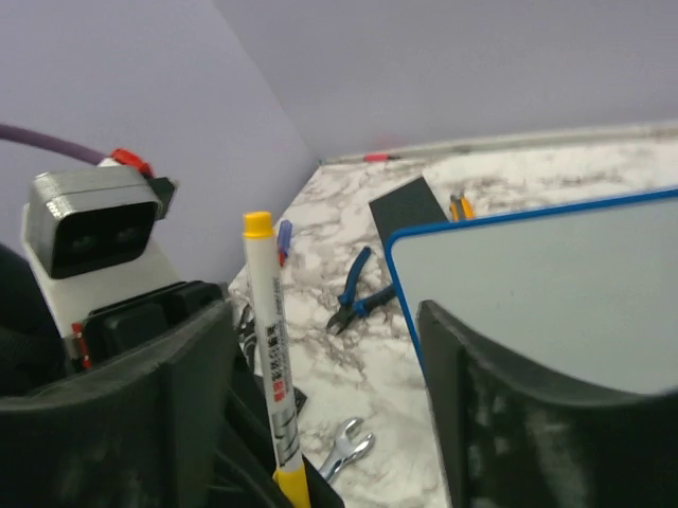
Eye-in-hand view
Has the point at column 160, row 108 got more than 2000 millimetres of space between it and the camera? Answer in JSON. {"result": false}
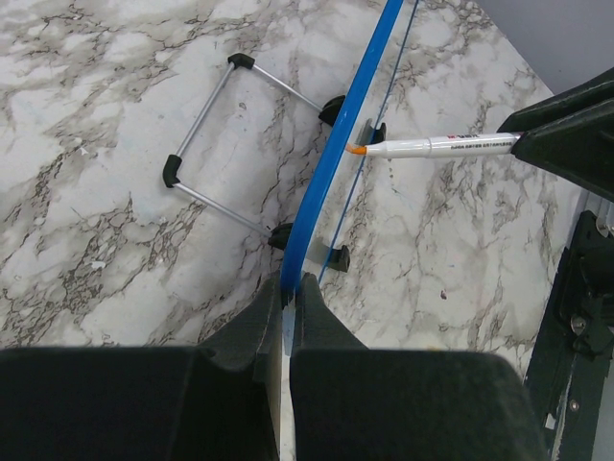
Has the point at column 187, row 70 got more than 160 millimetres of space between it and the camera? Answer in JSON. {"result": true}
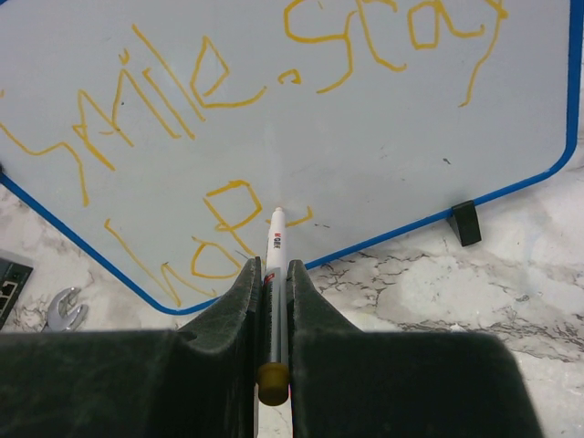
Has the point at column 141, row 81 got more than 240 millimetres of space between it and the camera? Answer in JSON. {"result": false}
